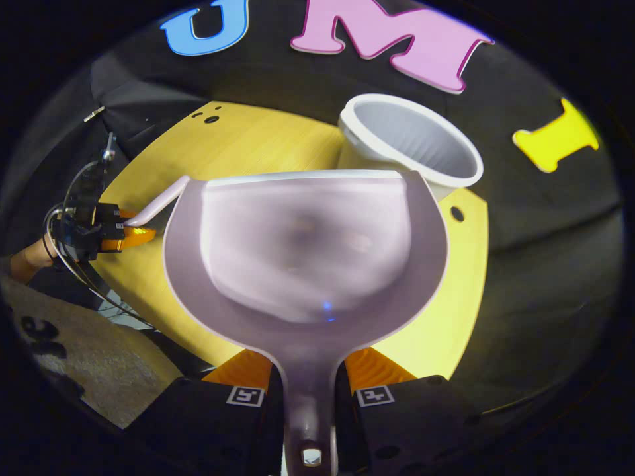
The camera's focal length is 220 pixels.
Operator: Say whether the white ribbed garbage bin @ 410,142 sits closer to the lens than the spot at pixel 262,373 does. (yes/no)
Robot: No.
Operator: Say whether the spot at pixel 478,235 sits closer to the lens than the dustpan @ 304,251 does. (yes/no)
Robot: No.
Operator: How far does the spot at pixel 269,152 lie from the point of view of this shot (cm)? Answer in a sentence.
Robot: From the viewpoint of this photo, the spot at pixel 269,152 is 54.0 centimeters away.
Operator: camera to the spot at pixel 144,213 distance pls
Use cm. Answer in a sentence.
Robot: From where the picture was taken, the spot at pixel 144,213 is about 28.6 centimeters away.
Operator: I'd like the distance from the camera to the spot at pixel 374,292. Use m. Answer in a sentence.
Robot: The distance between the lens and the spot at pixel 374,292 is 0.158 meters.
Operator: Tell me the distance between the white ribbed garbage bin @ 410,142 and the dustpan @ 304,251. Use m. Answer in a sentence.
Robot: The actual distance between the white ribbed garbage bin @ 410,142 and the dustpan @ 304,251 is close to 0.386 meters.
